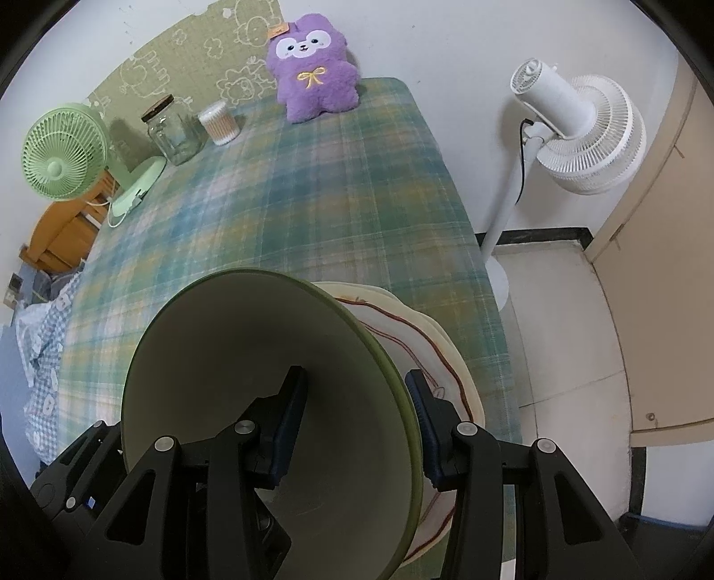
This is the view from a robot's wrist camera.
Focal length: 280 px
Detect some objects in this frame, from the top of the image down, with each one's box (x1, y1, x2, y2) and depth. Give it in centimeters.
- glass jar: [141, 94, 203, 166], 32.2 cm
- cotton swab container: [198, 100, 240, 145], 35.1 cm
- white scalloped plate: [316, 282, 485, 564], 15.0 cm

